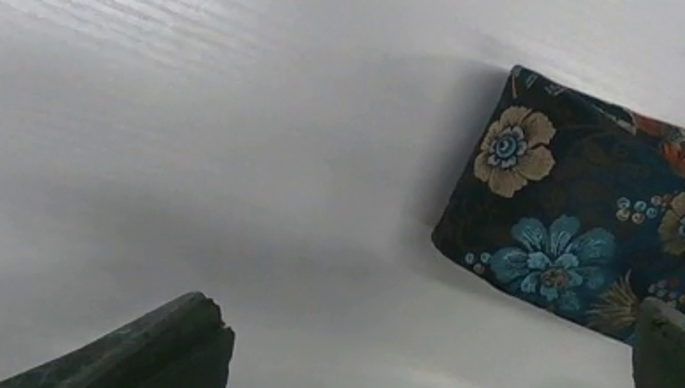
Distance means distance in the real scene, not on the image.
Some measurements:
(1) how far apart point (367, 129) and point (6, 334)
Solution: 10.6 cm
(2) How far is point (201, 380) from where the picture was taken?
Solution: 13.7 cm
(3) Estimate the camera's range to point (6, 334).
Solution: 19.7 cm
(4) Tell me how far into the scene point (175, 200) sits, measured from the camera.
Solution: 20.6 cm
